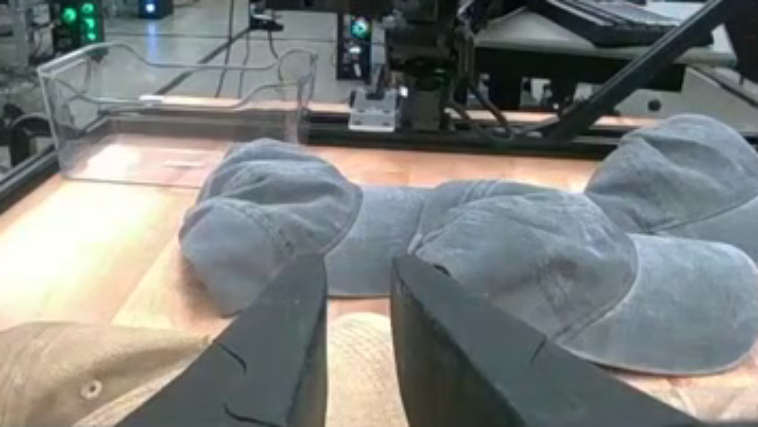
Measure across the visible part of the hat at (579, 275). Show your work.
True size: about 18.8 cm
Edge pixels: (440, 227), (756, 337)
Size in pixels = sqrt((756 - 440)^2 + (337 - 227)^2) = 335 px
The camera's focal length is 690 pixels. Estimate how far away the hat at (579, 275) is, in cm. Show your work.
Distance from the camera = focal length * true size / size in pixels = 690 * 18.8 / 335 = 38.7 cm
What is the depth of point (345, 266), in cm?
46.3
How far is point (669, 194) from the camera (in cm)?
49.2
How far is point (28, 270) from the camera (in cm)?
49.3
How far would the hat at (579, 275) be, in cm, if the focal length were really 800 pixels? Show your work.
Distance from the camera = focal length * true size / size in pixels = 800 * 18.8 / 335 = 44.9 cm
